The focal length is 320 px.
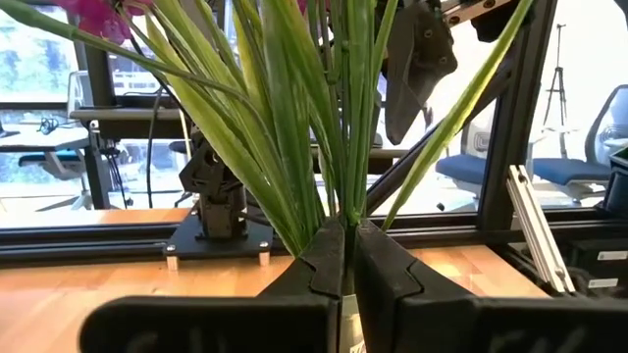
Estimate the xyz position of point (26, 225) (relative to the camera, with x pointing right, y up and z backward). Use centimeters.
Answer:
(-41.7, -6.5, -45.2)

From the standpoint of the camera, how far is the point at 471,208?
18.63 inches

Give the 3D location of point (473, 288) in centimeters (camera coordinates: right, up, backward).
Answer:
(16.2, -11.3, -32.7)

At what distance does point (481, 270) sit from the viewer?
362mm

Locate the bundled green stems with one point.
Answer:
(338,212)

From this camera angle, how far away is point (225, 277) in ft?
1.17

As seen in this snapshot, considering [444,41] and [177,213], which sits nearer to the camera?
[444,41]

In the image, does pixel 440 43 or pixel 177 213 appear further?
pixel 177 213

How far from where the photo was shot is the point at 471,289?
324 millimetres

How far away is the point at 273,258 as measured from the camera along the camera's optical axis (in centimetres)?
39.5

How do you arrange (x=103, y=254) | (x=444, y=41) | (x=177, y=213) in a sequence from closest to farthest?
(x=444, y=41) → (x=103, y=254) → (x=177, y=213)

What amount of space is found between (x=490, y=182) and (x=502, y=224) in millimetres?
60

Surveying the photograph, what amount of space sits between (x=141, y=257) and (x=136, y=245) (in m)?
0.02

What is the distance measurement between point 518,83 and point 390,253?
0.42 m

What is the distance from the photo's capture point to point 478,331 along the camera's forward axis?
35 mm

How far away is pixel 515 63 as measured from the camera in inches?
15.13

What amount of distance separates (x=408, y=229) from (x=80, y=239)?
0.45 meters

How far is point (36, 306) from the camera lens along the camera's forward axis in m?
0.31
